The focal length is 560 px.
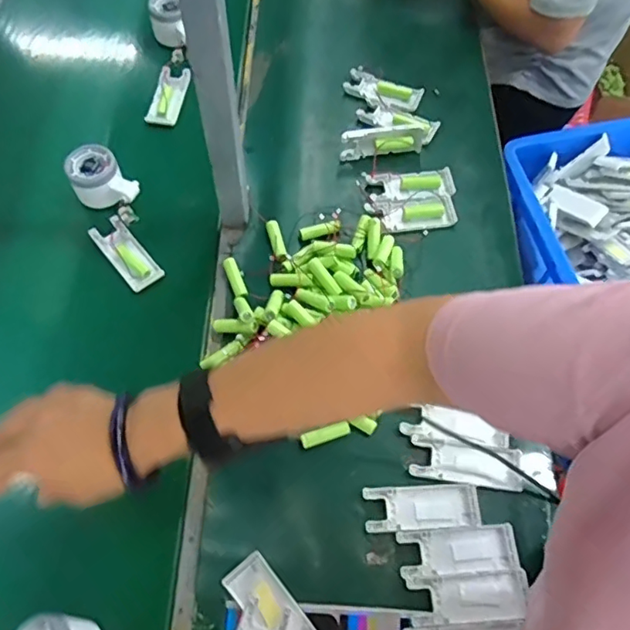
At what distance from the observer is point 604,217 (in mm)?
847

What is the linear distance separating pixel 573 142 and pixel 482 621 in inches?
26.88

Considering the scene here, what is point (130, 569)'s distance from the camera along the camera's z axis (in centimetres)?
51.5

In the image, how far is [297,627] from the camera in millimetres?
480

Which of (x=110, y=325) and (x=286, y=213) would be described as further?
(x=286, y=213)

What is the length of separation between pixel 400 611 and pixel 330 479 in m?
0.126

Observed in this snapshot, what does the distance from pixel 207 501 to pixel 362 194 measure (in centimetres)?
40.9

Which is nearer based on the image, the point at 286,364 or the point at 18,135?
the point at 286,364

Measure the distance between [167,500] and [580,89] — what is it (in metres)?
0.996

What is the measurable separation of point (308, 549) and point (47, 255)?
0.440m

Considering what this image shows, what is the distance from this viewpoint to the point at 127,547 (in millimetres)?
517

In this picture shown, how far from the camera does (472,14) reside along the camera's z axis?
0.924 metres

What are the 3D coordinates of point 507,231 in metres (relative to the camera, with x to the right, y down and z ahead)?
(0.233, -0.102, 0.676)

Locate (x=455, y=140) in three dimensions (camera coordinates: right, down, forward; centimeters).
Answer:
(18.6, -23.2, 74.0)

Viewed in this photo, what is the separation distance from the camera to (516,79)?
998 mm

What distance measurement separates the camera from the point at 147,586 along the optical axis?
517 mm

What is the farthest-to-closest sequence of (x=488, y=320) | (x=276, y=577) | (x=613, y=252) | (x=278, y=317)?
(x=613, y=252), (x=278, y=317), (x=276, y=577), (x=488, y=320)

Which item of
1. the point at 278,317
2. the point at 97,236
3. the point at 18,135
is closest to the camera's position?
the point at 278,317

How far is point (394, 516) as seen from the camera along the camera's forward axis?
525mm

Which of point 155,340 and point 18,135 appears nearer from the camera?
point 155,340

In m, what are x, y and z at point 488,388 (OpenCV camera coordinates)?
(0.090, 0.038, 0.290)

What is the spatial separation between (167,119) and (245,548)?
0.571m

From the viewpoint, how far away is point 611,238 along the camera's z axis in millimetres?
832
